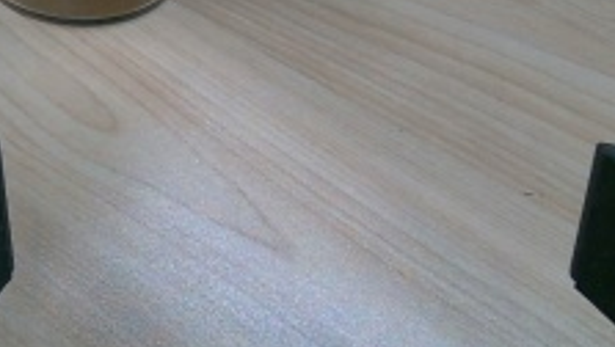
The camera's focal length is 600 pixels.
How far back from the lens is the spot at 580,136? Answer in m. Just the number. 0.167
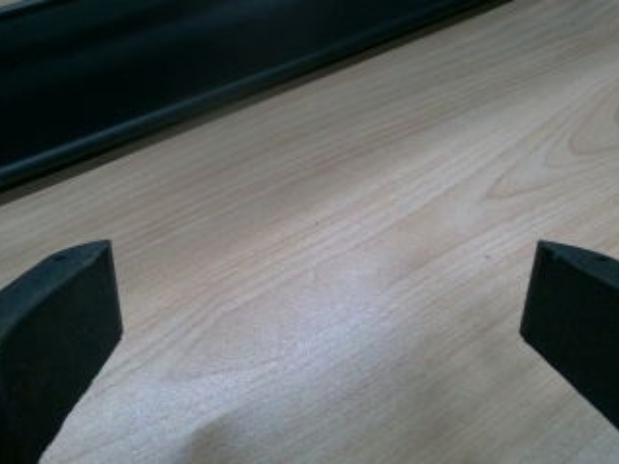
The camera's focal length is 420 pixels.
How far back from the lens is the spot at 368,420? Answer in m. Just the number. 0.128
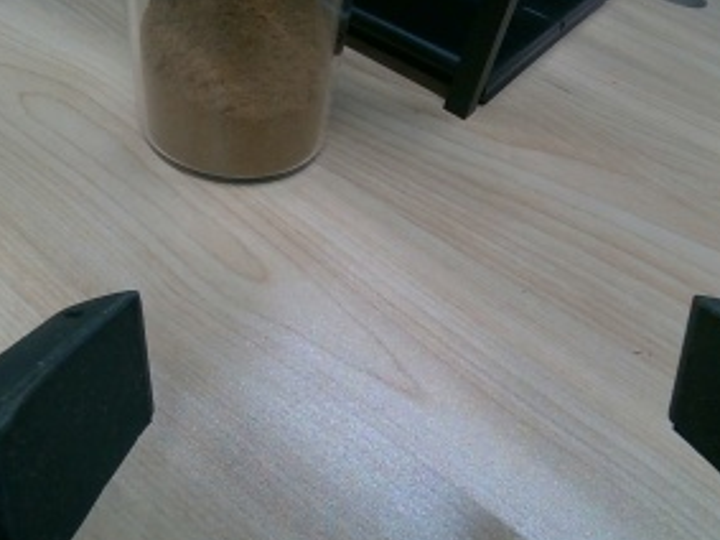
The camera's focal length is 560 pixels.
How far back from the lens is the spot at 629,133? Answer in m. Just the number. 0.219
